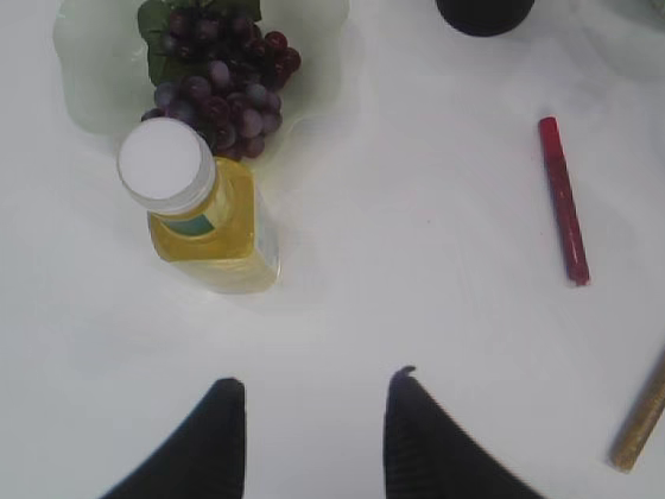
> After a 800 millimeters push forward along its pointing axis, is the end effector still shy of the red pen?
No
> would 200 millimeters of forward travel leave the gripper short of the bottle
No
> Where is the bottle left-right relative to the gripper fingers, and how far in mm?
Roughly 52 millimeters to the left.
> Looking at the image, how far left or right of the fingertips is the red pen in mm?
That's 187 millimeters to the right.
